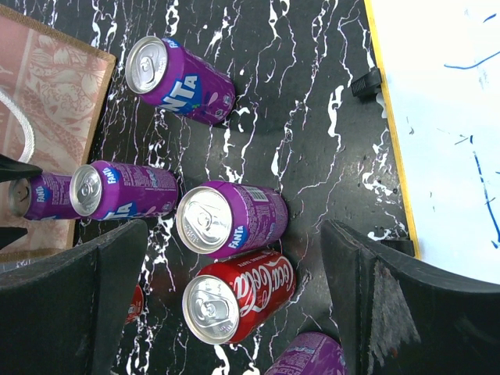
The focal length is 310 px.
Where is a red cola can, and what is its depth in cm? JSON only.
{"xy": [235, 293], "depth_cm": 23.4}
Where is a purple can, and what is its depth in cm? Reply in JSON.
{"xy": [170, 78], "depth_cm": 27.9}
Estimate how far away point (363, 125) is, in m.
0.30
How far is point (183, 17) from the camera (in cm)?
41.7
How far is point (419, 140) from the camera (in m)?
0.24
